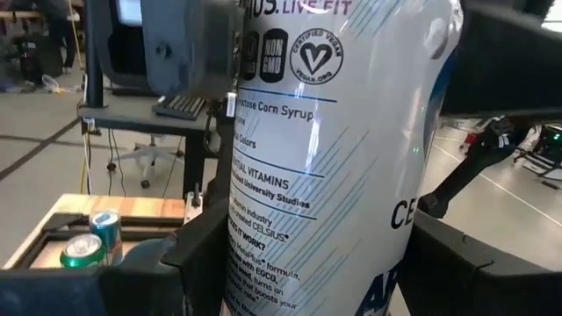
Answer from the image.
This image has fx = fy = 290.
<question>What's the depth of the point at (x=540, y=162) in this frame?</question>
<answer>About 431.5 cm from the camera.</answer>
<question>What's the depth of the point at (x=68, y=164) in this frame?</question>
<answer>About 234.5 cm from the camera.</answer>
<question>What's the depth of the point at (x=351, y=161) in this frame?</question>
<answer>About 6.5 cm from the camera.</answer>
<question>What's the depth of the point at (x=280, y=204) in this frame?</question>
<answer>About 6.9 cm from the camera.</answer>
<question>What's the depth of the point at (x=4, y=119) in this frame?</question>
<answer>About 278.0 cm from the camera.</answer>
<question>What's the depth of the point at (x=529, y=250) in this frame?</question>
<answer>About 248.1 cm from the camera.</answer>
